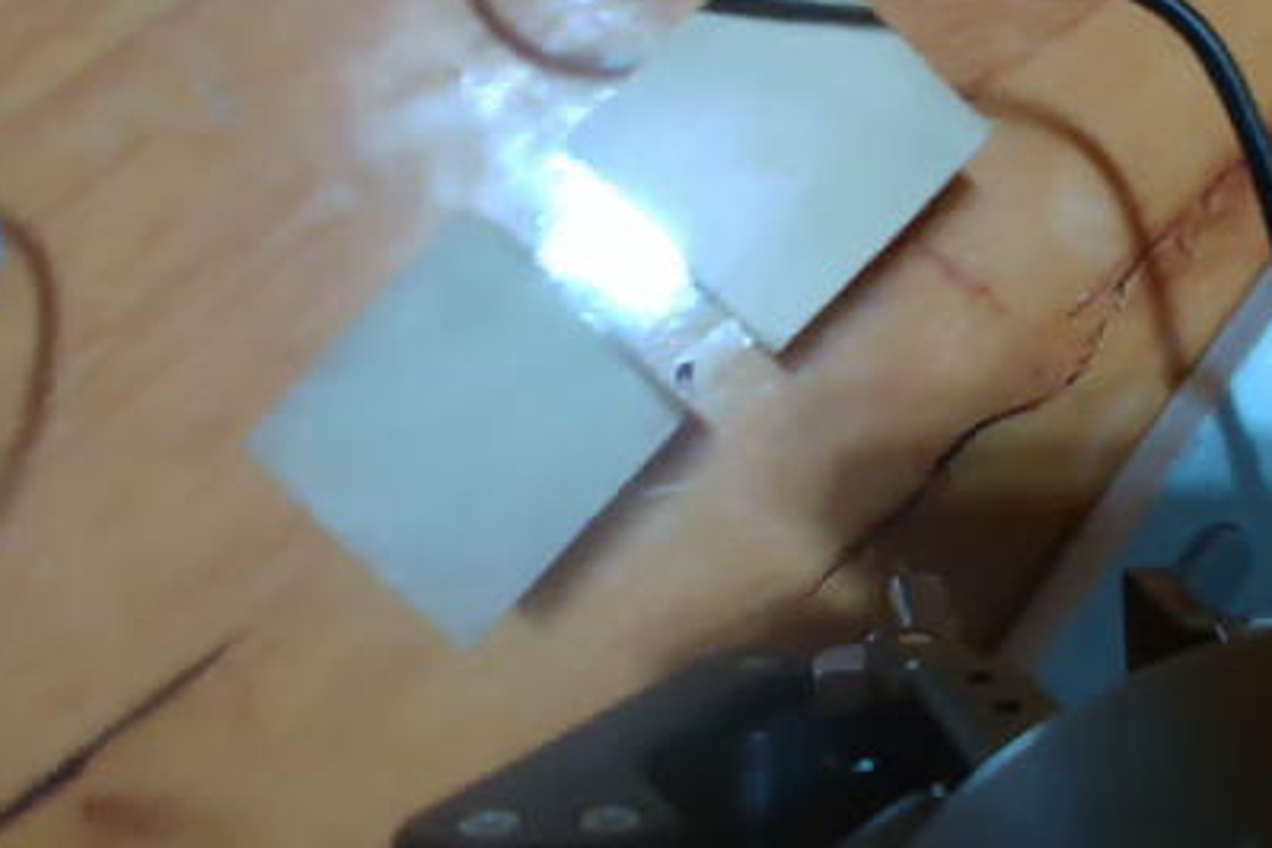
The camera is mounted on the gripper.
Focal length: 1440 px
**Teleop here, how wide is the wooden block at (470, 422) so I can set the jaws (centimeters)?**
The wooden block at (470, 422): about 4.7 centimeters.

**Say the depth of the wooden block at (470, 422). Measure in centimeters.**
22.1 centimeters or so.

